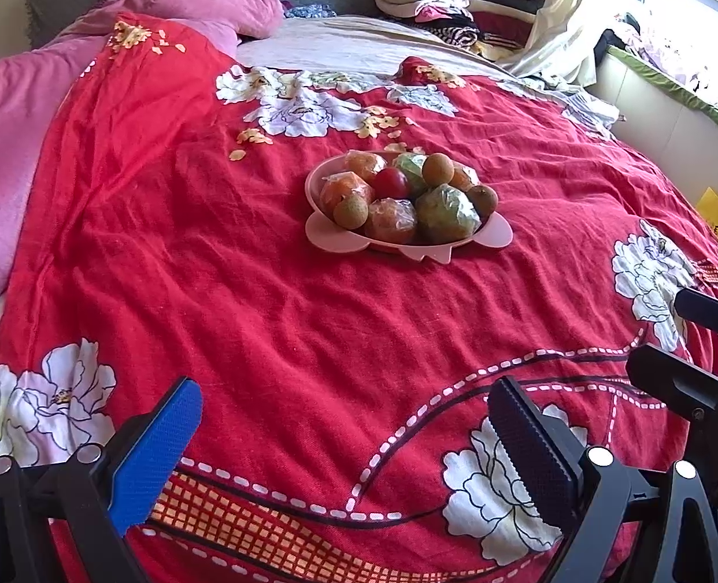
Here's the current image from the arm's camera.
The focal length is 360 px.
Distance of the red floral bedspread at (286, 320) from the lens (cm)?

20.7

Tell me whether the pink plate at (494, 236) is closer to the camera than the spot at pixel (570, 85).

yep

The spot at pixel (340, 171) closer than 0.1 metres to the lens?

nope

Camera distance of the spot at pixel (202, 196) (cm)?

26.4

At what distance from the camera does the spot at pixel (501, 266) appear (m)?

0.247

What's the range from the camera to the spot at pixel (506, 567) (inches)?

5.0

